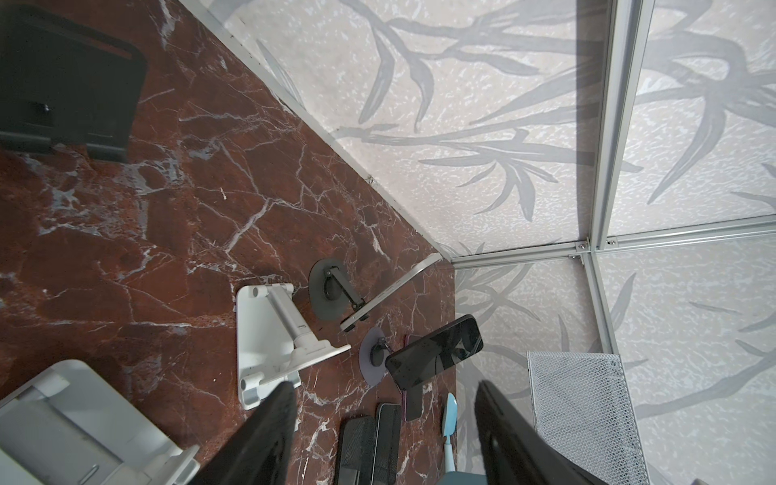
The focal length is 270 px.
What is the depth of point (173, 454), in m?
0.205
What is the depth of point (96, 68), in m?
0.164
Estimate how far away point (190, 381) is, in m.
0.237
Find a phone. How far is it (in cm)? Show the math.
Location: (451, 344)
Opposite edges: (392, 376), (478, 330)
Span in the image = √((478 − 392)² + (376 − 330)²) = 98 px
True span ≈ 14.5 cm
Distance = focal length × true span ÷ span in the image = 270 × 14.5 ÷ 98 = 39.9 cm
